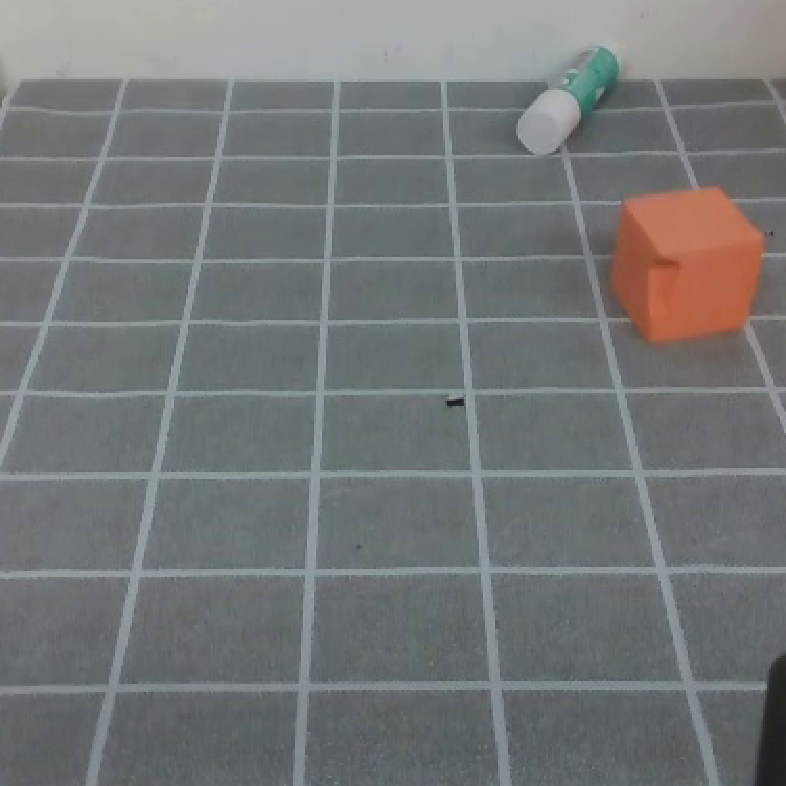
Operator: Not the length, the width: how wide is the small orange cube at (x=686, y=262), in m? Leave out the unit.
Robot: 0.052
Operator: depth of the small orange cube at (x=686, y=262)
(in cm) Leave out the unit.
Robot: 41.8
